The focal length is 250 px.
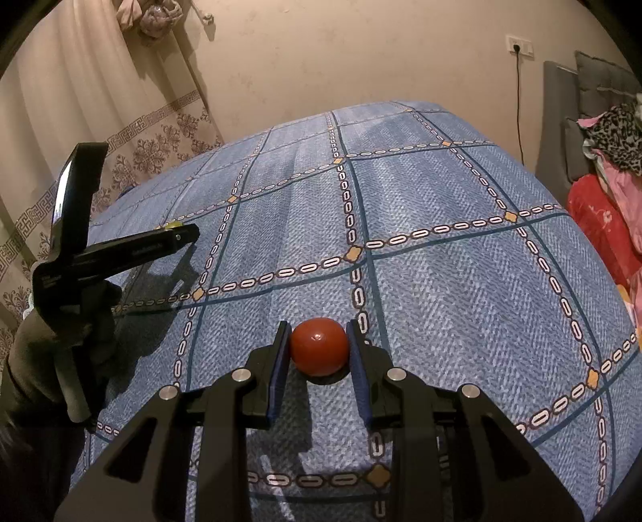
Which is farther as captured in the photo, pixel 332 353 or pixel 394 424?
pixel 332 353

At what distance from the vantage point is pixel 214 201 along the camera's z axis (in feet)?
0.910

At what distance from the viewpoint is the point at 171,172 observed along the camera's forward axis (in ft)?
1.519

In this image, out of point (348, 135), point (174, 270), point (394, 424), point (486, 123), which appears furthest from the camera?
point (486, 123)

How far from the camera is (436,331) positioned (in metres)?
0.109

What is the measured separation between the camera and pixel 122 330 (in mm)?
178

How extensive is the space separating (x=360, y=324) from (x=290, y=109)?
1092 millimetres

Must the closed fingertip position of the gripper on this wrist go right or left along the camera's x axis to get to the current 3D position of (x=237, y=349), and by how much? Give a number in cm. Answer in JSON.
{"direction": "left", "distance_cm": 5.2}

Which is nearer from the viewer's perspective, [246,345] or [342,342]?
[342,342]

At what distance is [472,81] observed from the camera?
715 millimetres

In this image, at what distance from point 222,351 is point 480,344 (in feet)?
0.486

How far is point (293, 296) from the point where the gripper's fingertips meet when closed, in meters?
0.034

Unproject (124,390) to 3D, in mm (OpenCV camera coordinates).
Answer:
(-158, 102, 134)

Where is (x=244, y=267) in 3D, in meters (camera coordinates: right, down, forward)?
(-0.058, 0.002, 0.187)

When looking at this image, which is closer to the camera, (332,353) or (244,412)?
(244,412)

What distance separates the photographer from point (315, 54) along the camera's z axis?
0.739 m

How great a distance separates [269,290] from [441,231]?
12.2cm

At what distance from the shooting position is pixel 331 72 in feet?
2.617

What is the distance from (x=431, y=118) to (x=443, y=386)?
1.099 feet

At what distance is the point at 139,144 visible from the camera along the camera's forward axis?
0.581 meters

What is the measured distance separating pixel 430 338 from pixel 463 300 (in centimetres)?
2.8

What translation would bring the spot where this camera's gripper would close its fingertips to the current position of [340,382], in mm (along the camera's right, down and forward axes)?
(9, 21, -17)

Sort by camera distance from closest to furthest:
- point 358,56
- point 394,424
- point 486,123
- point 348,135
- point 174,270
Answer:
point 394,424
point 174,270
point 348,135
point 358,56
point 486,123

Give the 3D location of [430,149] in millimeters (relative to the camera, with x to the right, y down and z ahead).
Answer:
(118, -122, 222)

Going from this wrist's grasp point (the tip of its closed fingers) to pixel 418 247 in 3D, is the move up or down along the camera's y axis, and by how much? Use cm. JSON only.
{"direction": "up", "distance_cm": 4.8}

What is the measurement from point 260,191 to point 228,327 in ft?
0.532

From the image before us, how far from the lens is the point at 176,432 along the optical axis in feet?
0.161
